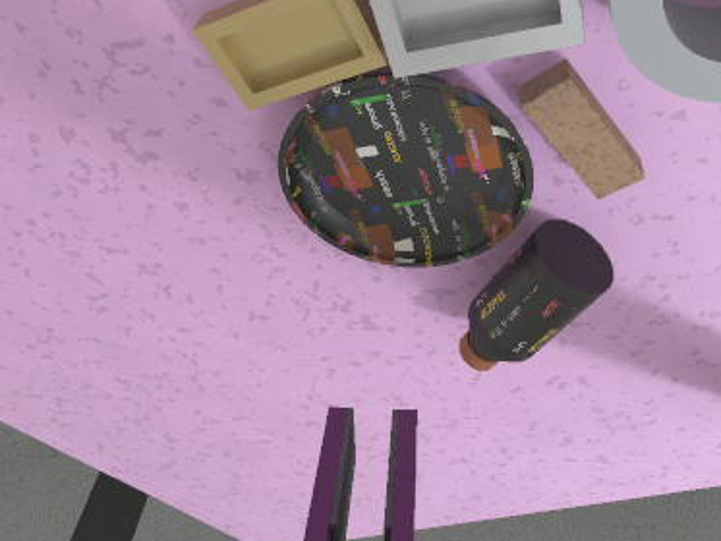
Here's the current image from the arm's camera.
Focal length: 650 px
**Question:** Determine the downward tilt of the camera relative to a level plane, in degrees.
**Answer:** 39

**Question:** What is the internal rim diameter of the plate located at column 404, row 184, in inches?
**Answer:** 5.4

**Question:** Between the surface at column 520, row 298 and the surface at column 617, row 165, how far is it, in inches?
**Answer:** 3.9

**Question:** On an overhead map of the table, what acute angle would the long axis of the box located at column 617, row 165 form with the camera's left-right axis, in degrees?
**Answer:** 47

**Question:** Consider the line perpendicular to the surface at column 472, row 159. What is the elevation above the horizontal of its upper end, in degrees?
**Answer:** 90

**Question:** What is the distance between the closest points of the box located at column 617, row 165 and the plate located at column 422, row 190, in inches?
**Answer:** 0.4

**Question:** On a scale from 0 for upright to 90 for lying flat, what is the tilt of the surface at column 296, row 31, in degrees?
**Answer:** 90

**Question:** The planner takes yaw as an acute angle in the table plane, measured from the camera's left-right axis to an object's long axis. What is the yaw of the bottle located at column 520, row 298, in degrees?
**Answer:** 69

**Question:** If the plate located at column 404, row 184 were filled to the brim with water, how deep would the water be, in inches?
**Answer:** 0.5

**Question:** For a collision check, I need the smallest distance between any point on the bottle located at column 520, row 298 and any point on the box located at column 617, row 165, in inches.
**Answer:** 1.5

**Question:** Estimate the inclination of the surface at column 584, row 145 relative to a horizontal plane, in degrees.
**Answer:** 0

